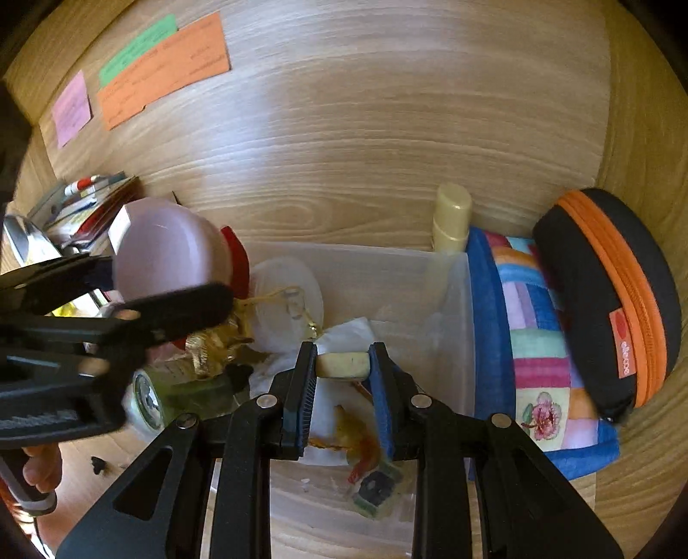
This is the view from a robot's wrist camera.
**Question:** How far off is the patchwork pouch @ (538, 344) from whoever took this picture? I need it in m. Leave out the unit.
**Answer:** 0.113

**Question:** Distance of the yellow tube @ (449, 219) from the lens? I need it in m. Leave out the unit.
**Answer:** 0.162

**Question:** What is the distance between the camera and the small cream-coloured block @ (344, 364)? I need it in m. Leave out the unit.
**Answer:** 0.115

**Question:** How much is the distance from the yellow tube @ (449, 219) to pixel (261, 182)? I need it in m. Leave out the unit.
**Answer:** 0.168

